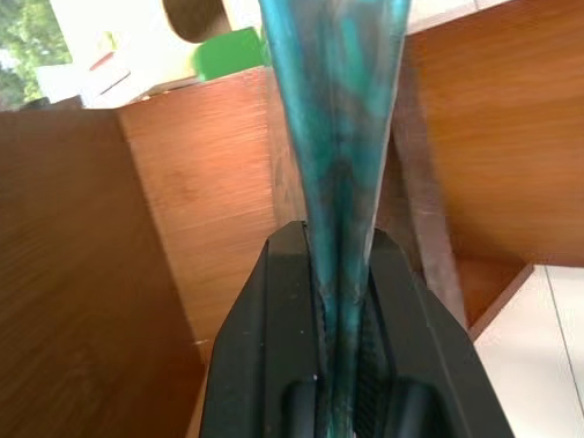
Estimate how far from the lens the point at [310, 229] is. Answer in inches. 2.7 inches
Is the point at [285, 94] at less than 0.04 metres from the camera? no
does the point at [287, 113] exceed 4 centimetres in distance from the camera yes
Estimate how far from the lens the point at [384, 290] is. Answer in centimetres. 7.0 centimetres
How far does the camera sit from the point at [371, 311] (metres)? 0.068 metres
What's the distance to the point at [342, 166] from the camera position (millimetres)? 64 millimetres
